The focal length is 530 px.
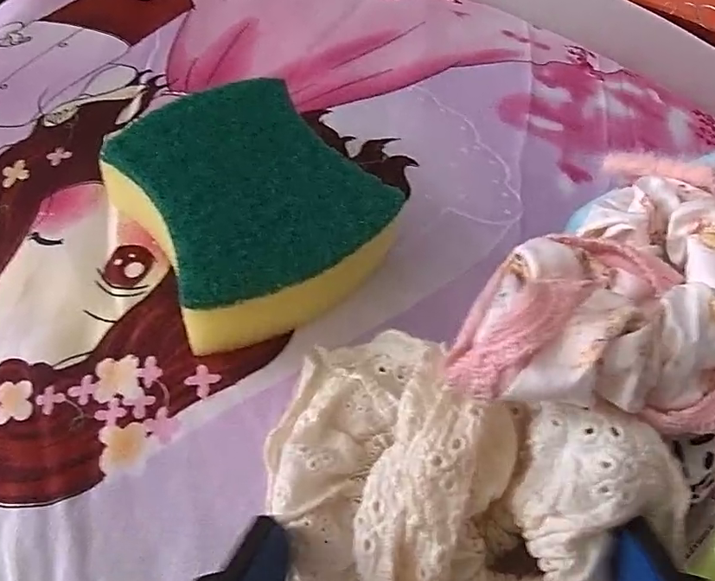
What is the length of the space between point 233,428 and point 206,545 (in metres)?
0.035

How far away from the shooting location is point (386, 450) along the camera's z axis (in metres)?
0.116

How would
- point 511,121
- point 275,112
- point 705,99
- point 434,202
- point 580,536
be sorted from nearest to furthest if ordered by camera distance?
point 580,536 < point 275,112 < point 434,202 < point 511,121 < point 705,99

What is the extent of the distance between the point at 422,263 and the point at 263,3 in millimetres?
219

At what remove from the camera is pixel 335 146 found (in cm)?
22.3

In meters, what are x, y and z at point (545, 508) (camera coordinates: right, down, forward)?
(0.037, 0.043, 0.093)

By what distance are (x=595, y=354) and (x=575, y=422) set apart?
0.017 m

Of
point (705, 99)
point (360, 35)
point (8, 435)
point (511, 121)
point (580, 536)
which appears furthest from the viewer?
point (705, 99)

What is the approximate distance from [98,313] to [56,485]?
2.32 inches

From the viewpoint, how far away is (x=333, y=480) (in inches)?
4.70

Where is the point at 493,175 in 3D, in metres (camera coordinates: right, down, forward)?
(0.057, -0.052, 0.225)

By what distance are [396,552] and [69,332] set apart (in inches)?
5.18

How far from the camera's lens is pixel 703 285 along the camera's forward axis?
0.096m

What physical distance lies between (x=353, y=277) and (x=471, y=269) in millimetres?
50

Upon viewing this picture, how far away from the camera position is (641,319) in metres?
0.092

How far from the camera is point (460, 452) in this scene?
0.105 m

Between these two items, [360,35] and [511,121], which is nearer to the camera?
[511,121]

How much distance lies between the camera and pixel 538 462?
10.0 centimetres

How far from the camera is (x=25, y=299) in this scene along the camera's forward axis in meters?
0.169

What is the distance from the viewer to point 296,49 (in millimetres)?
265

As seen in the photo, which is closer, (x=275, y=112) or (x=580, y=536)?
(x=580, y=536)

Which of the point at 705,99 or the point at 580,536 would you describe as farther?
the point at 705,99

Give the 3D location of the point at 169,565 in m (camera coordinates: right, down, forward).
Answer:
(-0.055, 0.072, 0.127)
